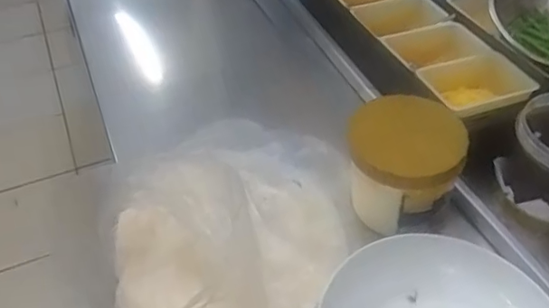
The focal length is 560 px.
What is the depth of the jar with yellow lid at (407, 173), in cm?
59.5
